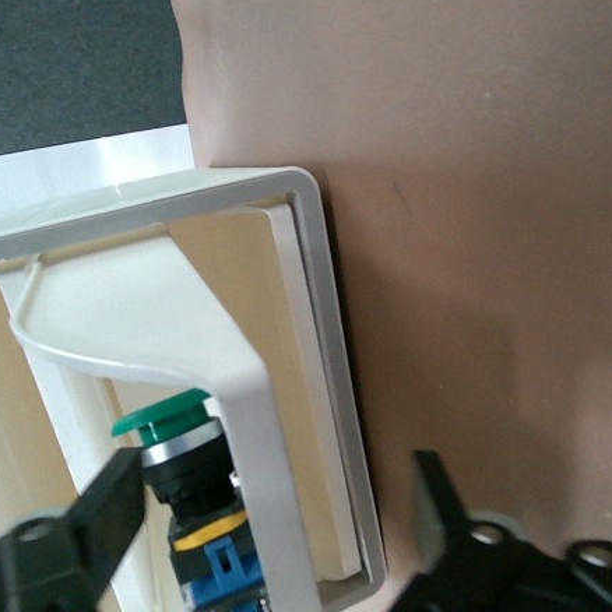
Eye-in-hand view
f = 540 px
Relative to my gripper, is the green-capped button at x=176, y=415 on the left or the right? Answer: left
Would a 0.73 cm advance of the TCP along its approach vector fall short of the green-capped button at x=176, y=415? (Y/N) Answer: Y
